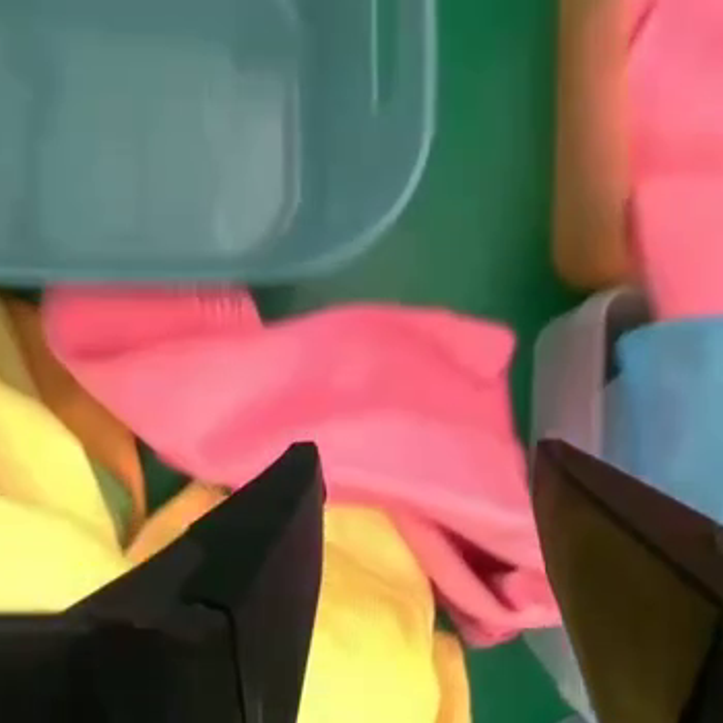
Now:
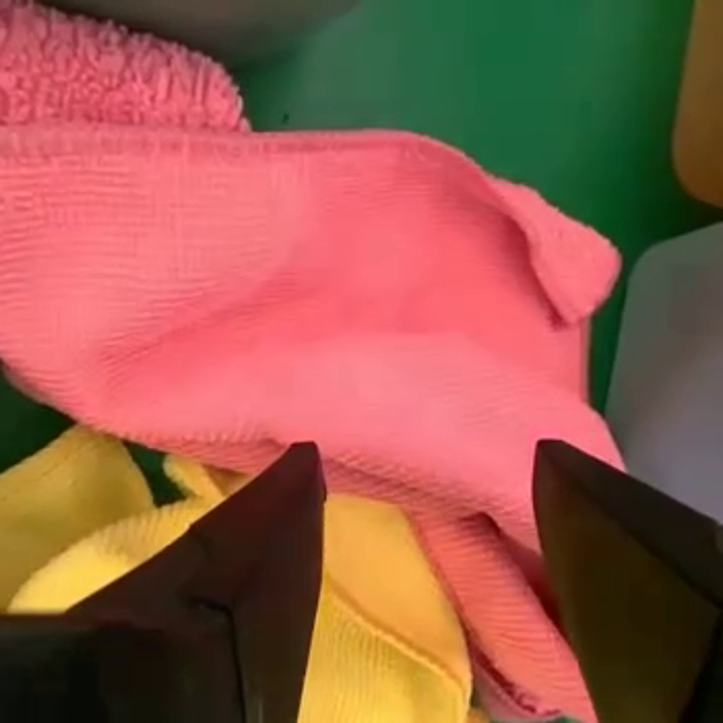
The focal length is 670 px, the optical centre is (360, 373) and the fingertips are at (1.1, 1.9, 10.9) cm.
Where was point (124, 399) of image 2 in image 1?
[219, 464]
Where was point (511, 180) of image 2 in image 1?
[431, 309]
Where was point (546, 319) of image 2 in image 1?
[471, 385]
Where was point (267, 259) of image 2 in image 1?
[284, 381]
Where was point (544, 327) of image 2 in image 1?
[471, 390]
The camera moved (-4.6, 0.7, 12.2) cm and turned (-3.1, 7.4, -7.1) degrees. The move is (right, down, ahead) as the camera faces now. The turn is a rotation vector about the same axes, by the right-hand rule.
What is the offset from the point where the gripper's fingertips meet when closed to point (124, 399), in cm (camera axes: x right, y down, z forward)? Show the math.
Same point in image 1: (219, 464)
Lens distortion: small
With the camera's turn undone = (219, 464) rotated by (3.1, -7.4, 7.1) degrees = (118, 406)
Parallax in y = 406 - 399 = 7 px, too small to triangulate
Depth by eye ≈ 13.2 cm
Right of the camera = (x - centre x) · depth / focal length = (124 - 360) · 13.2 / 670 = -4.6 cm
Down from the camera = (y - centre y) · depth / focal length = (399 - 373) · 13.2 / 670 = 0.5 cm
From the fingertips = (right, down, depth) - fingertips = (-4.6, 0.5, 13.2) - (1.1, 1.9, 10.9) = (-5.7, -1.4, 2.3) cm
Between the fingers? no
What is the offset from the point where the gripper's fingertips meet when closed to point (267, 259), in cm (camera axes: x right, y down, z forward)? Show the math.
Same point in image 1: (284, 381)
Lens distortion: small
With the camera's turn undone = (284, 381) rotated by (3.1, -7.4, 7.1) degrees = (196, 329)
Parallax in x = 196 - 267 = -71 px
Pixels from centre = 196 - 360 = -164 px
Depth = (focal length · move right - pixels from centre · move ahead) / parallax = (670 · (-4.6) - (-164) · 12.2) / (-71) = (-3082 - (-2000.8)) / (-71) = -1081.2 / (-71) = 15.2 cm
Right of the camera = (x - centre x) · depth / focal length = (267 - 360) · 15.2 / 670 = -2.1 cm
Down from the camera = (y - centre y) · depth / focal length = (259 - 373) · 15.2 / 670 = -2.6 cm
From the fingertips = (right, down, depth) - fingertips = (-2.1, -2.6, 15.2) - (1.1, 1.9, 10.9) = (-3.2, -4.5, 4.3) cm
Between the fingers? no
